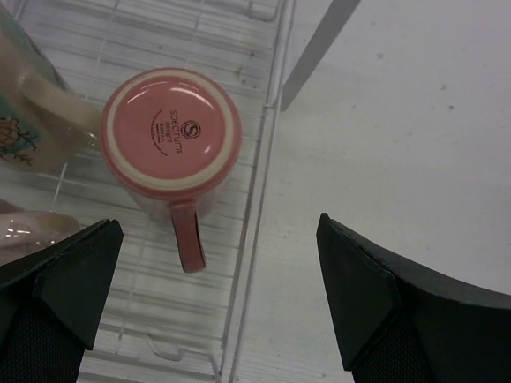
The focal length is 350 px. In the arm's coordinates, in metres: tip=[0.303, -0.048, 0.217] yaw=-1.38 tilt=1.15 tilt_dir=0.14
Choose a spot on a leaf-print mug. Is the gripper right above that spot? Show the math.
Leaf-print mug: pixel (11, 106)
Going straight down, the gripper lands at: (203, 266)
Error right in the image ≈ -0.123 m
Error up in the image ≈ 0.090 m
Image right, in the arm's axes = (cos(yaw), sin(yaw)) = (cos(-1.38), sin(-1.38)) = (0.190, -0.982)
Image up, in the arm's axes = (-sin(yaw), cos(yaw)) = (0.982, 0.190)
Move = error right * image right + error up * image up = -0.123 * (0.190, -0.982) + 0.090 * (0.982, 0.190) = (0.065, 0.138) m
New position = tip + move = (0.303, -0.048) + (0.065, 0.138) = (0.368, 0.090) m
Length of the move = sqrt(0.065^2 + 0.138^2) = 0.153 m
Lined up (within 0.02 m)? 0.153 >= 0.02, so no
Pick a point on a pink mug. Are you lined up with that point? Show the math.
Pink mug: pixel (172, 131)
Going straight down, the gripper lands at: (203, 266)
Error right in the image ≈ -0.024 m
Error up in the image ≈ 0.072 m
Image right, in the arm's axes = (cos(yaw), sin(yaw)) = (cos(-1.38), sin(-1.38)) = (0.190, -0.982)
Image up, in the arm's axes = (-sin(yaw), cos(yaw)) = (0.982, 0.190)
Move = error right * image right + error up * image up = -0.024 * (0.190, -0.982) + 0.072 * (0.982, 0.190) = (0.066, 0.037) m
New position = tip + move = (0.303, -0.048) + (0.066, 0.037) = (0.369, -0.011) m
Length of the move = sqrt(0.066^2 + 0.037^2) = 0.076 m
Lined up (within 0.02 m)? 0.076 >= 0.02, so no
